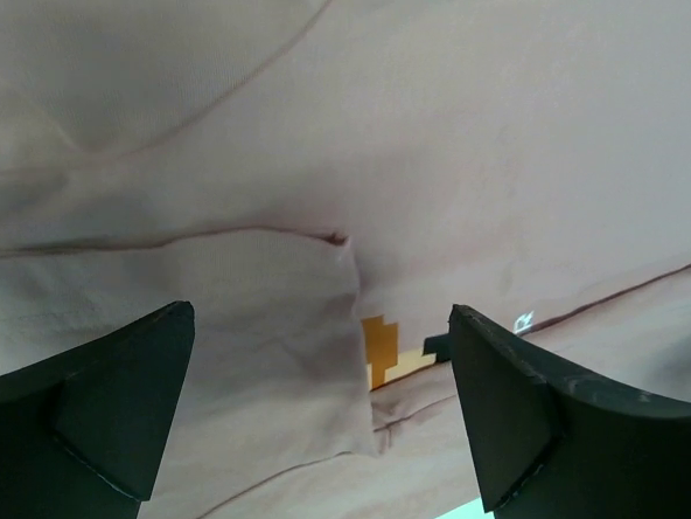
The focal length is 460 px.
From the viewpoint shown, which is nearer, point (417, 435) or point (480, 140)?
point (480, 140)

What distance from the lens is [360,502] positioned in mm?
272

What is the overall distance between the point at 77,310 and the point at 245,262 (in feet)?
0.197

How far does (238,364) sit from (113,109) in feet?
0.357

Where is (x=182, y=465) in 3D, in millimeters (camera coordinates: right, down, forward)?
(-75, 95, 208)

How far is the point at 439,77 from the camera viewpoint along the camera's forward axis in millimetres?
166

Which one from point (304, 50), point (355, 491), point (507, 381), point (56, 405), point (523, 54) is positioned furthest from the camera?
point (355, 491)

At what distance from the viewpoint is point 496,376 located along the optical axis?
4.12 inches

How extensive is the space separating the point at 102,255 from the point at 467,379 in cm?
12.2

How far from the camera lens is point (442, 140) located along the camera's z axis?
17.9cm

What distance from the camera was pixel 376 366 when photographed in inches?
8.80

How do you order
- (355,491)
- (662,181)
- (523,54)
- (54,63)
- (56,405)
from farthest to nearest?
(355,491), (662,181), (523,54), (54,63), (56,405)

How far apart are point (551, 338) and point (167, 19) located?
0.244m

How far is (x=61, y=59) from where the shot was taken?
0.122 m

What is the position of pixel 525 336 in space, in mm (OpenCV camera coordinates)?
(100, 42, 255)

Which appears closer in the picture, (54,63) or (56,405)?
(56,405)

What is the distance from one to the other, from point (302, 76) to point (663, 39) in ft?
0.524

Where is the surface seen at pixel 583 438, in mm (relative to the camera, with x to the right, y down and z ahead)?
(35, 27, 68)

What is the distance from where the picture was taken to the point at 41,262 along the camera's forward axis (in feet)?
0.473

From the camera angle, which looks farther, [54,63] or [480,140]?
[480,140]

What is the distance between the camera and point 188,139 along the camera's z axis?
0.144 m

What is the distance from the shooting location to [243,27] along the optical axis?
0.135m

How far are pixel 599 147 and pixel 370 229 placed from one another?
0.116 meters
